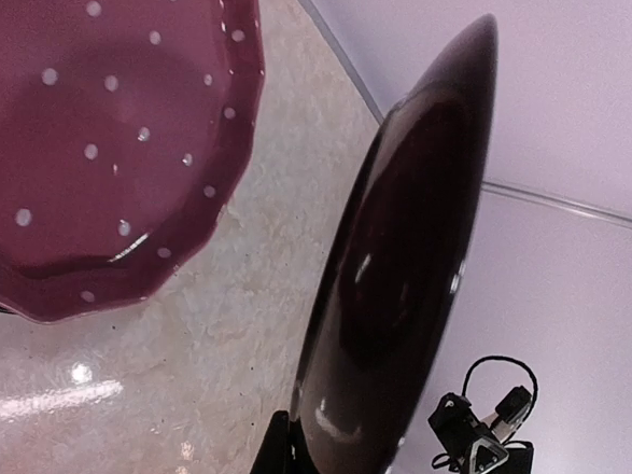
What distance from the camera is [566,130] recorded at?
474mm

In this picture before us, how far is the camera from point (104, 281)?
0.143 metres

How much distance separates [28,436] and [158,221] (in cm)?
16.1

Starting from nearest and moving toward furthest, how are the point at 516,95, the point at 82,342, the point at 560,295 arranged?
the point at 82,342
the point at 516,95
the point at 560,295

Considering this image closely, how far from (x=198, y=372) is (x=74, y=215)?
8.88 inches

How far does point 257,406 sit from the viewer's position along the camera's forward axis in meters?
0.441

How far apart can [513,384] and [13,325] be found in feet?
3.227

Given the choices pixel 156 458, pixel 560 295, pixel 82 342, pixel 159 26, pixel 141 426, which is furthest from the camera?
pixel 560 295

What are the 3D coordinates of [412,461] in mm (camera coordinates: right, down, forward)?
(259, 591, 864)

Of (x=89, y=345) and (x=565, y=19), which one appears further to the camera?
(x=565, y=19)

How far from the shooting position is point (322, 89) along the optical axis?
1.314ft

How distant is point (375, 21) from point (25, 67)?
0.377 m

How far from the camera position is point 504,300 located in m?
0.855

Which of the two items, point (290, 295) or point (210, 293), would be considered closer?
point (210, 293)

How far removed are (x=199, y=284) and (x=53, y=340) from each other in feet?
0.432

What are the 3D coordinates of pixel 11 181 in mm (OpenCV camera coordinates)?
(-104, -19, 100)

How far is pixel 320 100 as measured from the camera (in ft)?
1.326

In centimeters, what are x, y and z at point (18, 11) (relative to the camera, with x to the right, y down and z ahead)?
(-9.6, -7.4, 8.1)

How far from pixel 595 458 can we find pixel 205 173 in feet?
3.713

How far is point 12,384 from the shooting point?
15.1 cm

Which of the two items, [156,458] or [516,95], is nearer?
[156,458]

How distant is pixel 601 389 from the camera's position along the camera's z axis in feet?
2.385

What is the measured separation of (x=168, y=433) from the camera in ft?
0.945
